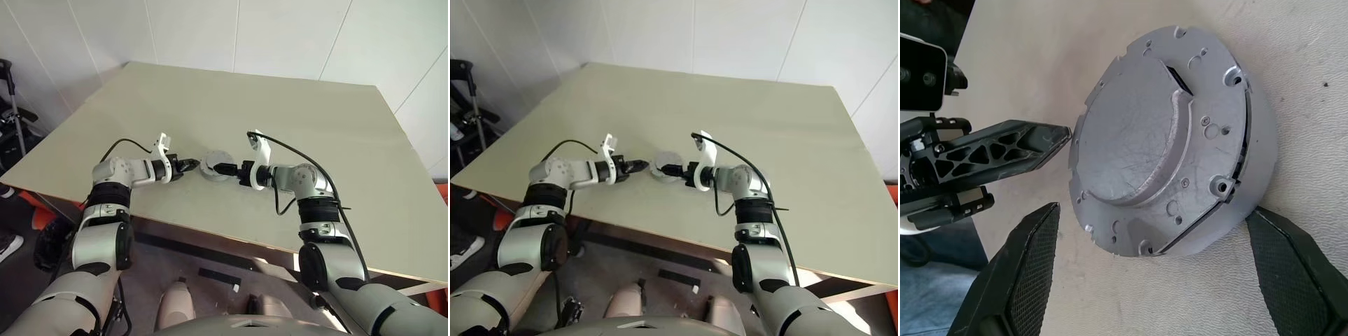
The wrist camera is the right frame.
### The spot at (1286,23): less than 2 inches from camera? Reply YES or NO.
NO

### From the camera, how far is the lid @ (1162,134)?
I'd estimate 4 inches.

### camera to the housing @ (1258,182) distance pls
4 inches, roughly.

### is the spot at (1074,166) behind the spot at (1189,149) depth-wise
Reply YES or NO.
YES

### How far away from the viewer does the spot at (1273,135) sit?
I'd estimate 4 inches.

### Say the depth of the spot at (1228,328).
About 4 inches.

